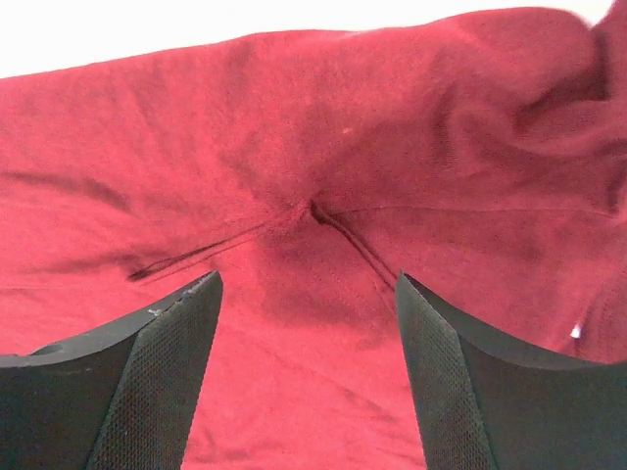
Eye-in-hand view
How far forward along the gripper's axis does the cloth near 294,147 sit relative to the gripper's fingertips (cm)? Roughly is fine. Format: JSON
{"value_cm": 5}
